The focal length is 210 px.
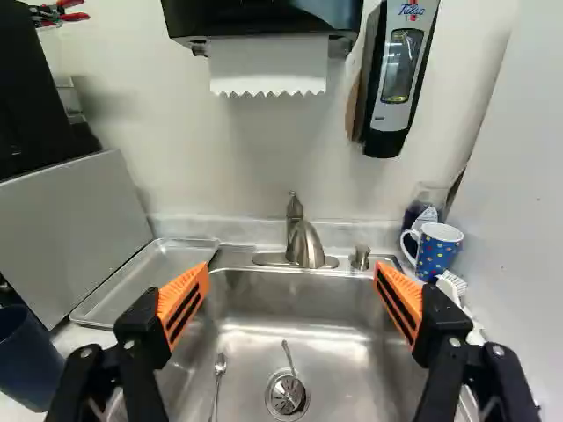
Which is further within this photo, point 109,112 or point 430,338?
point 109,112

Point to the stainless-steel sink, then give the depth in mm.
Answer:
(339, 352), 607 mm

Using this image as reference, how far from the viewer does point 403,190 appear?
2.024ft

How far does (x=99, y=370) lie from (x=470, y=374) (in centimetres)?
18.4

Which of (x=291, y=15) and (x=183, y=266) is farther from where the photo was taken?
(x=183, y=266)

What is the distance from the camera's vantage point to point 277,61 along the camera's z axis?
341 mm

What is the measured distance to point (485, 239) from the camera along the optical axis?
1.486 feet

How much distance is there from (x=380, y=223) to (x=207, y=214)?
57.3cm

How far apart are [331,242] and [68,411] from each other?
25.88 inches

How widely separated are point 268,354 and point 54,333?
504mm

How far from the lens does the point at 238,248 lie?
0.708 meters

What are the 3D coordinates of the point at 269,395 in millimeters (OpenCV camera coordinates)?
(-53, 444, 530)

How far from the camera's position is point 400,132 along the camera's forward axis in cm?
46.4

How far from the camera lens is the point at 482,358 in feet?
0.327

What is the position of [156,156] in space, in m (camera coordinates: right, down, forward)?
(-0.410, -0.199, 0.637)

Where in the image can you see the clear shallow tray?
(140,280)

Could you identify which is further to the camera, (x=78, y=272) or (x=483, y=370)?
(x=78, y=272)

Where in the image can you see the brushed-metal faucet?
(306,246)

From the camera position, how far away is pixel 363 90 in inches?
18.63

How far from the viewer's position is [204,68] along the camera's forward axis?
20.28 inches

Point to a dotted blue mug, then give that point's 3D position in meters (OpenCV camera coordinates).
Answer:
(435, 253), at (0.358, 0.081, 0.517)
